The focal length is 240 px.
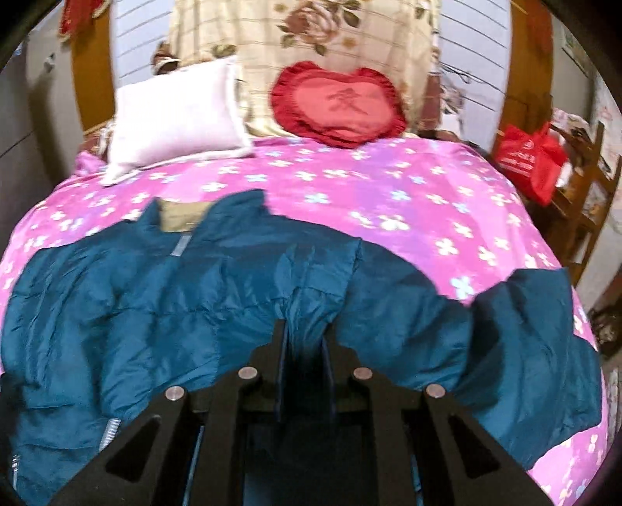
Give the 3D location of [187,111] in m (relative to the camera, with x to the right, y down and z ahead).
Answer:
(-0.293, -0.400, 0.470)

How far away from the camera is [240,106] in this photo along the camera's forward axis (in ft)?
1.877

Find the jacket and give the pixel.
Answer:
[249, 296]

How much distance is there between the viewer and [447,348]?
0.483 ft

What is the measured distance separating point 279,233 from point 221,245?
0.061 m

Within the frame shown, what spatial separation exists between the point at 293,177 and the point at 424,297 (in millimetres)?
318

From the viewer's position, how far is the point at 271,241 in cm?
23.7

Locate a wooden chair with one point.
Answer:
[587,187]

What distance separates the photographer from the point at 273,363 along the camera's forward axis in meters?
0.084

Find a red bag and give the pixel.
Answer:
(529, 160)

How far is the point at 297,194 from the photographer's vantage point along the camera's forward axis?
373mm

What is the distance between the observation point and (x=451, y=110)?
2.160ft

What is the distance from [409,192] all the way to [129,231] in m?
0.462

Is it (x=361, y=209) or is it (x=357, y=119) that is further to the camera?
(x=357, y=119)

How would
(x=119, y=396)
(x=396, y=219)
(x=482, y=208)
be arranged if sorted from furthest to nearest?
1. (x=482, y=208)
2. (x=396, y=219)
3. (x=119, y=396)

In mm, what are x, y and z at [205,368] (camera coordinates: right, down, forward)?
(-66, 72, 146)

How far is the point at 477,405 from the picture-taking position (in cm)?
9.8

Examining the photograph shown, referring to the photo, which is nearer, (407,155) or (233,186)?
(233,186)

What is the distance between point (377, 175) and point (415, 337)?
373 mm

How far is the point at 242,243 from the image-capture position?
236 millimetres
